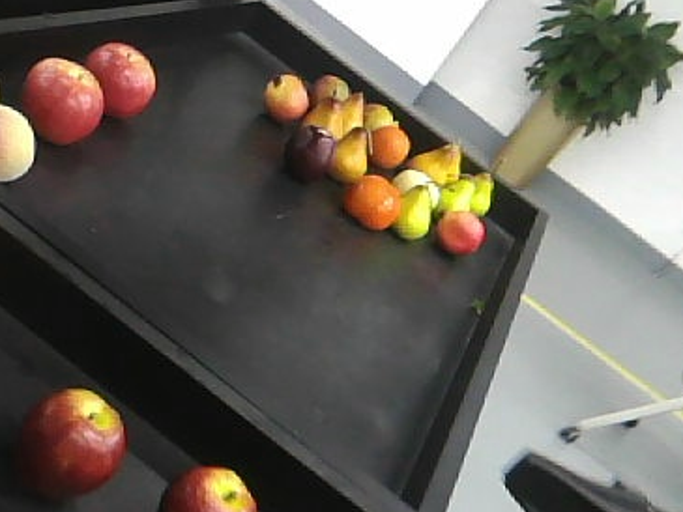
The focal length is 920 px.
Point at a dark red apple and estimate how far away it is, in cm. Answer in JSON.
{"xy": [60, 90], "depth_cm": 106.0}
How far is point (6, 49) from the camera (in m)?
1.119
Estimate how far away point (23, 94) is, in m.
1.080
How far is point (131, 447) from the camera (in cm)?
79.2
